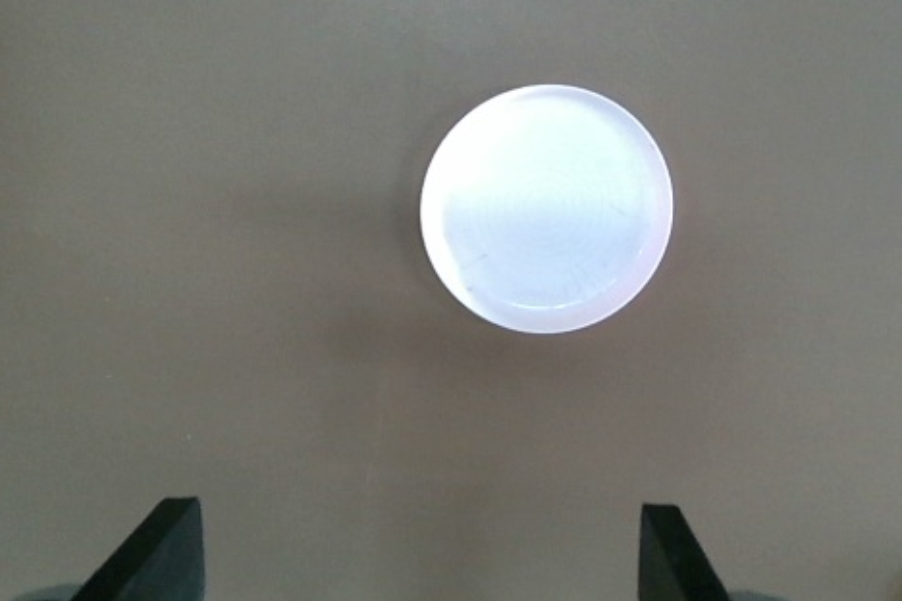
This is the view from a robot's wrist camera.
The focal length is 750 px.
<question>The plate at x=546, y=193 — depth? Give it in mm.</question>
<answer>The depth is 554 millimetres.</answer>
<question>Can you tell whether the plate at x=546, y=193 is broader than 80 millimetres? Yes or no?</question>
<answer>Yes</answer>
